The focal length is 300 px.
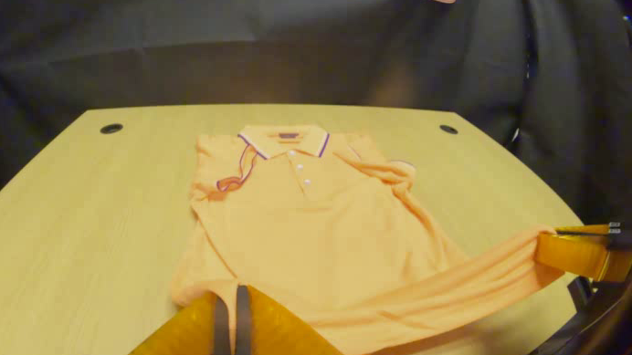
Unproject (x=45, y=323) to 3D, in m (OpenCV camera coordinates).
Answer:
(-0.263, 0.189, 0.169)

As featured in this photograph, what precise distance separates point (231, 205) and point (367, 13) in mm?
676

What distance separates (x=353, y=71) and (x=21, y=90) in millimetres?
1087

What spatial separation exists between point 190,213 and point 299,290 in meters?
0.20

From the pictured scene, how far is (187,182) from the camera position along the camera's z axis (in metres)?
0.43

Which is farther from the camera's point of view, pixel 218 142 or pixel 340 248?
pixel 218 142

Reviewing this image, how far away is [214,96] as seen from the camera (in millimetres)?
740

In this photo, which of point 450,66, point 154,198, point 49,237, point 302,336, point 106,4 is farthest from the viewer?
point 450,66

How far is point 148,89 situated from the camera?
683 mm

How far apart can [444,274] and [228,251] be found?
261 mm

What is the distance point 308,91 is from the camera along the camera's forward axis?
79.2cm

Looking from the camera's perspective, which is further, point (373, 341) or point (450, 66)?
point (450, 66)

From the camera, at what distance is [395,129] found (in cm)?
71.5

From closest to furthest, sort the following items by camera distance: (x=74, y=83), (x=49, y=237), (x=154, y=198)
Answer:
(x=49, y=237) → (x=154, y=198) → (x=74, y=83)

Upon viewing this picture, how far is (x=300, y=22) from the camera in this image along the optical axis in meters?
0.67

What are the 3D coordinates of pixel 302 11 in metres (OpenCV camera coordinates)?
(-0.003, -0.483, 0.647)

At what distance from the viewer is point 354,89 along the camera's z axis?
817 millimetres

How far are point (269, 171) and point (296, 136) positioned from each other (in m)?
0.14

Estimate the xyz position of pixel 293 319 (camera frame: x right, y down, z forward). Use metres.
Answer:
(-0.006, 0.071, 0.115)

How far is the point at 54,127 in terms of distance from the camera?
0.66m

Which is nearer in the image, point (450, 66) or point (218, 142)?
point (218, 142)

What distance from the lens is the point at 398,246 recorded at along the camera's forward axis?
367 mm

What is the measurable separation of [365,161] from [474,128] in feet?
1.75
